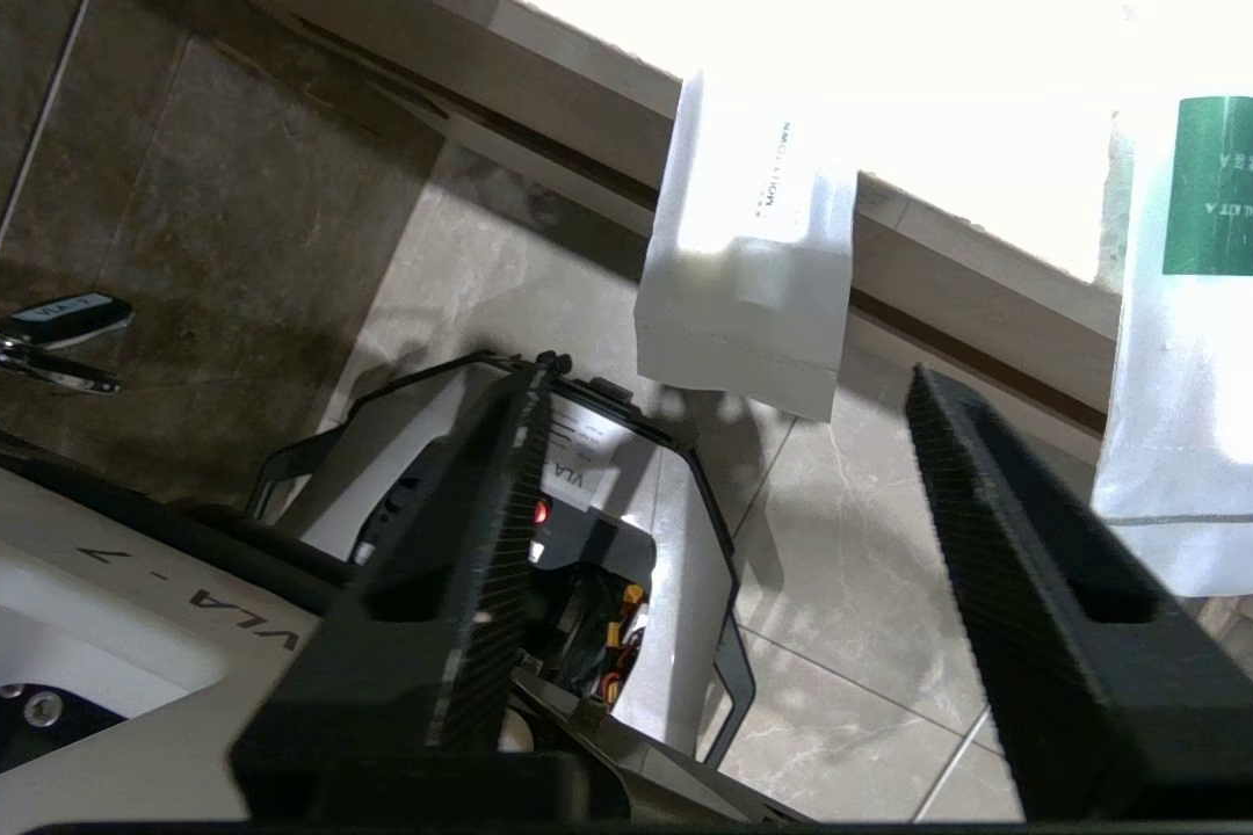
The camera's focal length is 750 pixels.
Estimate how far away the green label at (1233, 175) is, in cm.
12.3
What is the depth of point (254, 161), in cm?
67.0
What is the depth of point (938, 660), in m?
1.02
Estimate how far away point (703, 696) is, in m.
0.80
